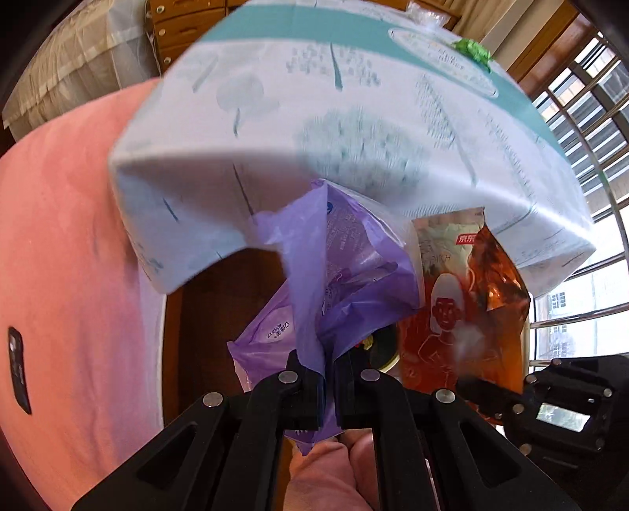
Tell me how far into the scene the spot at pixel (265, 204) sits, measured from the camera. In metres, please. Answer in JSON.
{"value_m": 0.171}
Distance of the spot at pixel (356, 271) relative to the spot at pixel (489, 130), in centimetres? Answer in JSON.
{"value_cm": 25.2}
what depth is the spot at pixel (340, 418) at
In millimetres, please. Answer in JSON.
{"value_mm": 67}
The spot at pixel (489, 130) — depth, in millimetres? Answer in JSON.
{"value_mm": 193}
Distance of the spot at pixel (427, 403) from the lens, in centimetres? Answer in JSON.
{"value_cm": 6.7}
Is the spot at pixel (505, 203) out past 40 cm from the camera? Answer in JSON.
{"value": false}
